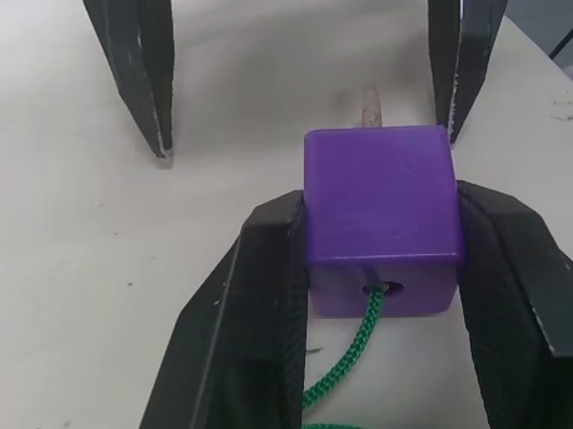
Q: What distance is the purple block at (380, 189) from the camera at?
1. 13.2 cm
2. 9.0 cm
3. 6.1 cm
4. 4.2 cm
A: 2
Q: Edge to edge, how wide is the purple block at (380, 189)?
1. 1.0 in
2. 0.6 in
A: 1
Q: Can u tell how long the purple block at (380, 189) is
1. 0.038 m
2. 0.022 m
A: 1
